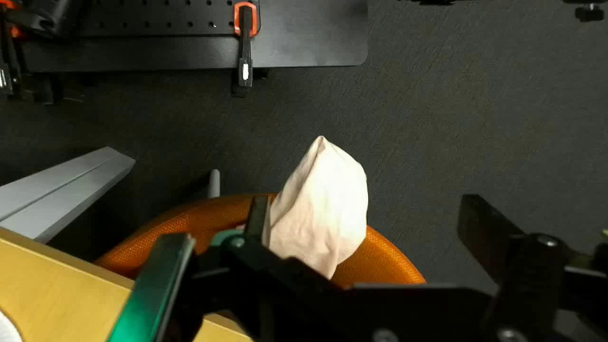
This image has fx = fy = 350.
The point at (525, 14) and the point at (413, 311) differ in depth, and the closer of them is the point at (413, 311).
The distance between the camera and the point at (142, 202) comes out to 1.21 metres.
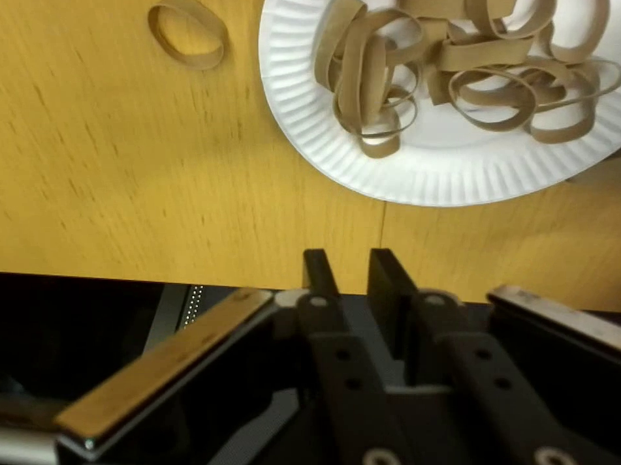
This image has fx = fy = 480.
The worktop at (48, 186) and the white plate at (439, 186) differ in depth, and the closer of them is the white plate.
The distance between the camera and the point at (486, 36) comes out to 0.26 metres.
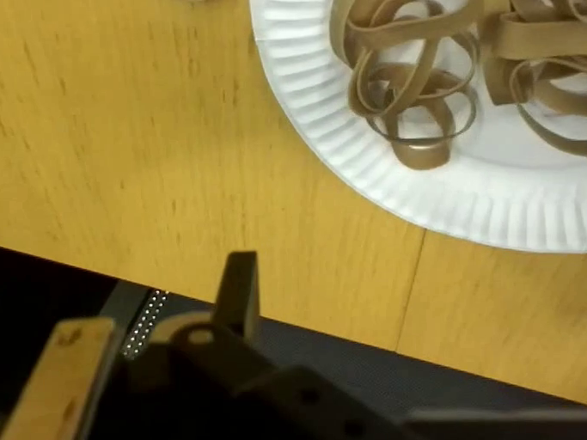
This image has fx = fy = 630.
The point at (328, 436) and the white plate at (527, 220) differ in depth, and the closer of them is the point at (328, 436).
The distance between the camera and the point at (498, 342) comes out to 0.40 metres.
